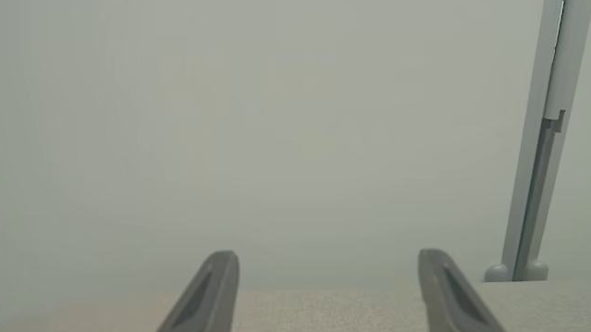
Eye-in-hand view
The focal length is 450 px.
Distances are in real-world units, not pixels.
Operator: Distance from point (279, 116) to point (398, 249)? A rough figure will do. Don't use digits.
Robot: Twenty-nine centimetres.
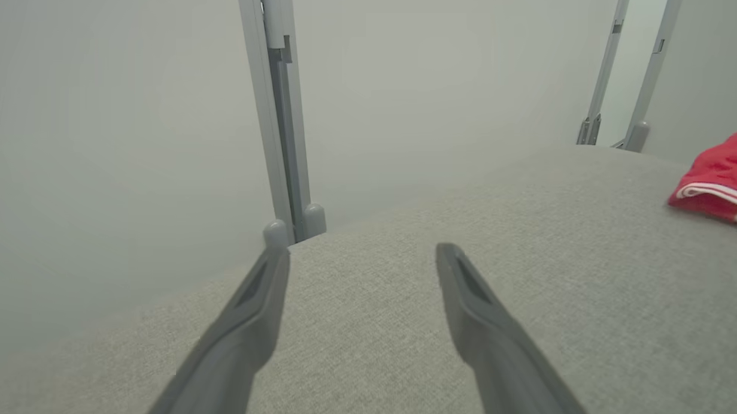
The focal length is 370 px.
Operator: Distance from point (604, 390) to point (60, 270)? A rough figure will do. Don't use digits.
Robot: Fifty-four centimetres.
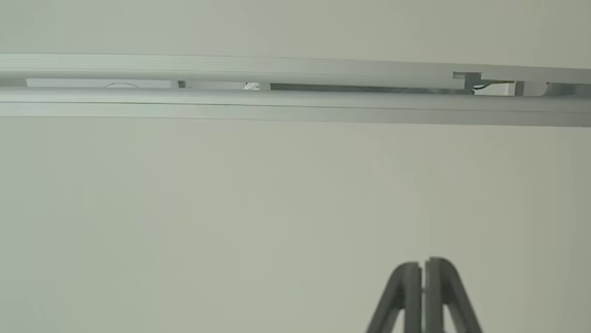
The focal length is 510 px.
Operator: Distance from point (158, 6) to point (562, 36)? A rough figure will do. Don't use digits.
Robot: Forty-nine centimetres.
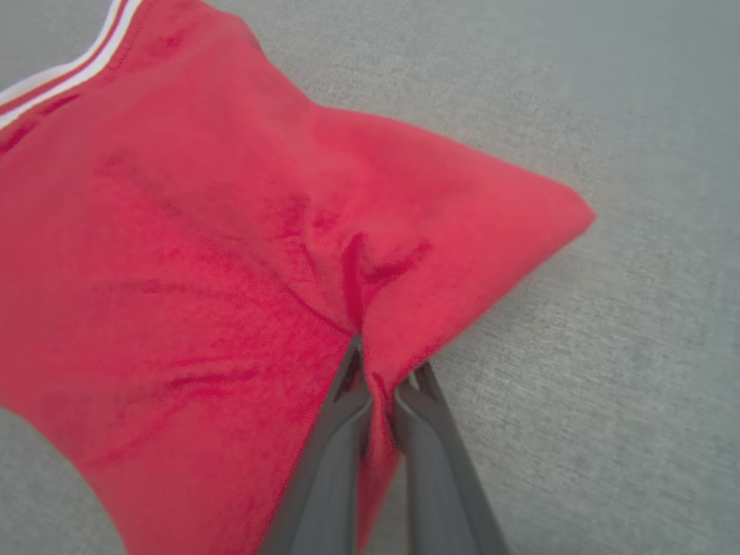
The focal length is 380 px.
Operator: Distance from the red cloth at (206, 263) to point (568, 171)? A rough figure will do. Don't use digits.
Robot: Thirteen centimetres.
